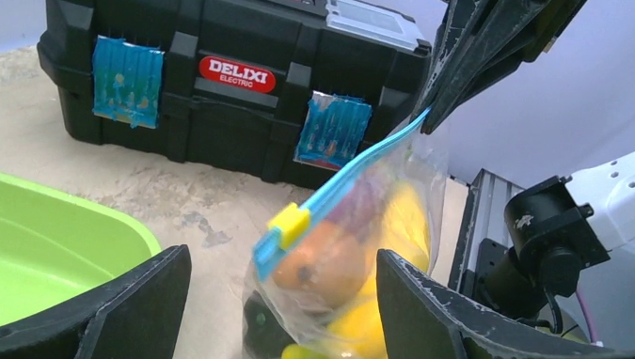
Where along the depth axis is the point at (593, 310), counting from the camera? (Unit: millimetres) 502
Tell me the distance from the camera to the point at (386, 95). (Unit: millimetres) 438
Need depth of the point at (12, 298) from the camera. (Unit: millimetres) 311
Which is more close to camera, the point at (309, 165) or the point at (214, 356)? point at (214, 356)
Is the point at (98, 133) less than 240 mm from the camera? No.
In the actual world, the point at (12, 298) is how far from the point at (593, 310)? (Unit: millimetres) 617
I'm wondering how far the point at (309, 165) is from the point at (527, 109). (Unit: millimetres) 386
